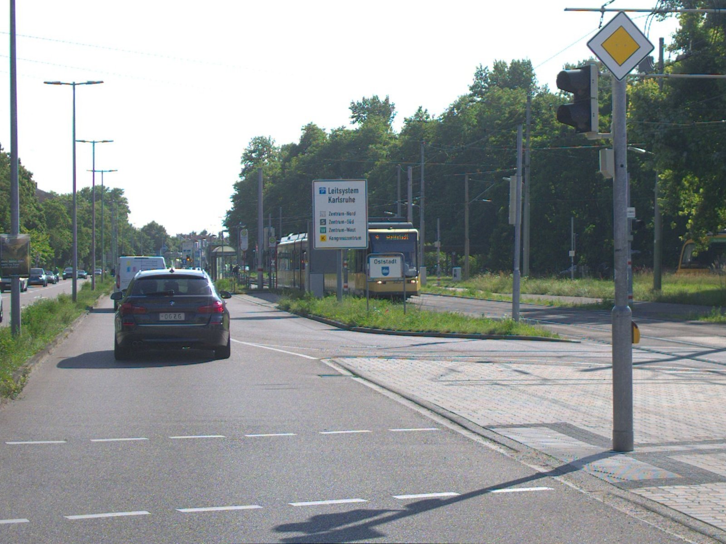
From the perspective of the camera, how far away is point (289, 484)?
34.9 feet

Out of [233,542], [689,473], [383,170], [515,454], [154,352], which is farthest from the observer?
[383,170]

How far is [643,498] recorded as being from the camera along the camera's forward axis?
999cm

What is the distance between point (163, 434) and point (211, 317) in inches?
407

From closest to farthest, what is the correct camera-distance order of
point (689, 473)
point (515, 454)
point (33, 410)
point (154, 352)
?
point (689, 473)
point (515, 454)
point (33, 410)
point (154, 352)

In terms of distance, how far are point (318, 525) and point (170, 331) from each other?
14986mm

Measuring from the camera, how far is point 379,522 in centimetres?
909

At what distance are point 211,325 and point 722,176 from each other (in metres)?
41.0

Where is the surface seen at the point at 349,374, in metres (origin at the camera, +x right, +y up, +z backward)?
(-0.19, -1.43, -21.92)

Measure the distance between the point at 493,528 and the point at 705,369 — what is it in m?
15.0

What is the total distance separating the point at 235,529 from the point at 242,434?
491cm

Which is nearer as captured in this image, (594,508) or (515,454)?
(594,508)

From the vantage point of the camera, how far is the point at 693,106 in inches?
2454

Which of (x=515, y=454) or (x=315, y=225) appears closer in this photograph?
(x=515, y=454)

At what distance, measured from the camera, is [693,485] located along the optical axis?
10.6 m

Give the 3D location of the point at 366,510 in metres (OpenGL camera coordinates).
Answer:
(0.02, -1.44, -9.46)

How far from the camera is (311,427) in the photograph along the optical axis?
14.3 meters

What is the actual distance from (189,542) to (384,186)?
1788 inches

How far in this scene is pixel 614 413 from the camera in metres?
16.0

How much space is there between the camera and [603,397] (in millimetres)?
17975

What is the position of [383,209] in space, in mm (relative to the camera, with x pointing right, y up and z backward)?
(701, 2148, -53572)

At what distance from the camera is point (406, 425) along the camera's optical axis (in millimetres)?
14681
